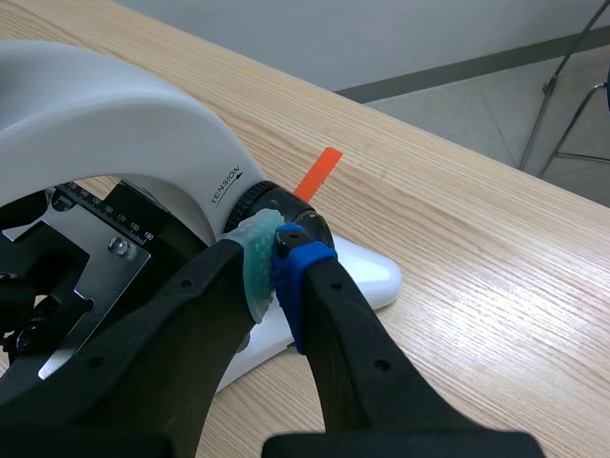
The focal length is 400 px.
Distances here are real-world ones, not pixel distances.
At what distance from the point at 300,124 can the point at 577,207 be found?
0.952ft

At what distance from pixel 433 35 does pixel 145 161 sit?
1322mm

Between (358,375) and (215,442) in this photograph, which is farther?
(215,442)

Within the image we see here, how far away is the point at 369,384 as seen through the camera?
2.49 inches

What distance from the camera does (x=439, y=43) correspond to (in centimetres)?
128.8

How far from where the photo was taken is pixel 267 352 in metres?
0.313

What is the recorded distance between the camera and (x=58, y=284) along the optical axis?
19.8 cm

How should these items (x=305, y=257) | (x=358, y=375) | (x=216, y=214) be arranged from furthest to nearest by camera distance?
(x=216, y=214)
(x=305, y=257)
(x=358, y=375)

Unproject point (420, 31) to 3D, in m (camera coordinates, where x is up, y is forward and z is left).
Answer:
(0.621, 1.228, -0.365)

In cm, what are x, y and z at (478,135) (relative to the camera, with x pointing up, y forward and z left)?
(33.6, 140.6, -62.5)

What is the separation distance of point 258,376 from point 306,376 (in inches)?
1.65

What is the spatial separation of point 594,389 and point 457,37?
4.156ft

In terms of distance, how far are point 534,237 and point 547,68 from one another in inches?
57.96

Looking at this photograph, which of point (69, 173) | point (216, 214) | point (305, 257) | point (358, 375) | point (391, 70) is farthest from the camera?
point (391, 70)

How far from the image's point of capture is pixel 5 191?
12.7 centimetres

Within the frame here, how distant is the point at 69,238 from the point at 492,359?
1.042 ft

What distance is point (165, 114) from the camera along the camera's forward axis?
0.165 metres

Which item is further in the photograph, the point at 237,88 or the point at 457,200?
the point at 237,88

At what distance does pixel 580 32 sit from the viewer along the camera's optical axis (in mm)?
1358

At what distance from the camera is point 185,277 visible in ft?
0.304

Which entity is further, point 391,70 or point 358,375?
point 391,70

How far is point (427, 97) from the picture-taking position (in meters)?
1.498

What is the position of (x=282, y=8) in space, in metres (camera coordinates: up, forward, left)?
(0.591, 1.052, 0.059)
